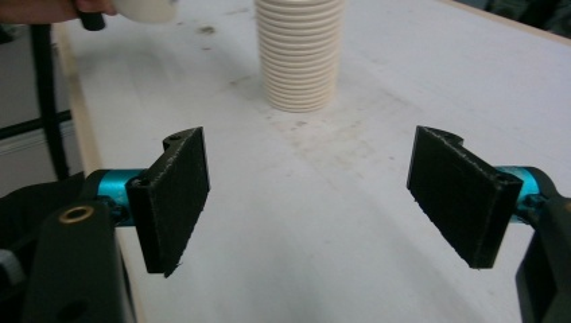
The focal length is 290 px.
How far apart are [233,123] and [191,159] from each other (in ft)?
0.57

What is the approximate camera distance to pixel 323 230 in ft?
0.63

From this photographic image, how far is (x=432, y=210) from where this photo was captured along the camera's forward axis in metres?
0.10

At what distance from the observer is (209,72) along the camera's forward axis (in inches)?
13.00

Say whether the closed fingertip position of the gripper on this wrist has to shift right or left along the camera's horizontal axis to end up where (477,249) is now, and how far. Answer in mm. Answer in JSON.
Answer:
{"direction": "right", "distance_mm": 43}

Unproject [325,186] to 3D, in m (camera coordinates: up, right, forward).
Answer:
(-0.019, 0.029, 0.216)

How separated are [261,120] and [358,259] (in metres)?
0.15

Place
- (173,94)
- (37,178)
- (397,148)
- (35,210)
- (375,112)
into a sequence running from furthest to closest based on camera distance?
1. (37,178)
2. (35,210)
3. (173,94)
4. (375,112)
5. (397,148)

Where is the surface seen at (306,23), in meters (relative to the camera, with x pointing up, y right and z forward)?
(0.102, 0.016, 0.215)

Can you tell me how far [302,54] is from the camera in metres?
0.23

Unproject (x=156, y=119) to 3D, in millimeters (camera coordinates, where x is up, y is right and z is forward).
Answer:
(40, -122, 276)

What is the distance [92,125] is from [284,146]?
184 mm

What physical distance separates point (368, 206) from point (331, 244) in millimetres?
39

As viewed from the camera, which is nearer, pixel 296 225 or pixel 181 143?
pixel 181 143

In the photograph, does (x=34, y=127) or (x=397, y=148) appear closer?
(x=397, y=148)

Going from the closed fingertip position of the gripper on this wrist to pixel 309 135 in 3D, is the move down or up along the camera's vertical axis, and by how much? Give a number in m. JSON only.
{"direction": "up", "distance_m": 0.029}

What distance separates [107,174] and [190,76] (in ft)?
0.88

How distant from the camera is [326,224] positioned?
0.20m

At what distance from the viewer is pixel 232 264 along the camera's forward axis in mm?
179

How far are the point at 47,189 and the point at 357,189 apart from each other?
37.1 cm

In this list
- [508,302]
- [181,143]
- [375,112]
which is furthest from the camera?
[375,112]

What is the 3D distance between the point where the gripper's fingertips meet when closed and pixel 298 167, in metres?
0.12

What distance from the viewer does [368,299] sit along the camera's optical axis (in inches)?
6.42

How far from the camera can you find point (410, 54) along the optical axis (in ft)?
1.12

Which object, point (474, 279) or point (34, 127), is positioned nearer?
point (474, 279)

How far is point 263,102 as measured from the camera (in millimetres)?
287

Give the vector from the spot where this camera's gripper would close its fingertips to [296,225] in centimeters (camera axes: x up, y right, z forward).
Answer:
(-3.6, -0.1, 8.3)
